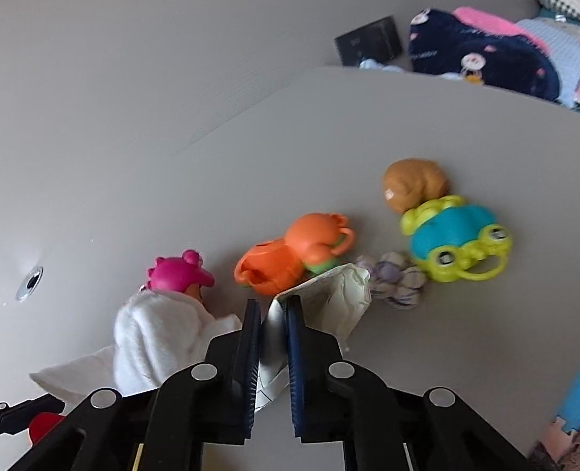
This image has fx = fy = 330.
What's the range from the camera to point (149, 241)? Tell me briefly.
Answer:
Looks like 12.1 in.
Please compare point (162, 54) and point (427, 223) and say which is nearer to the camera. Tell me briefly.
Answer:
It looks like point (427, 223) is nearer.
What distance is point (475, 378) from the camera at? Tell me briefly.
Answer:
Close to 5.0 in.
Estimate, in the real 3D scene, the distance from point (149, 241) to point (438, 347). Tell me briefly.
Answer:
Roughly 10.8 in in a straight line.
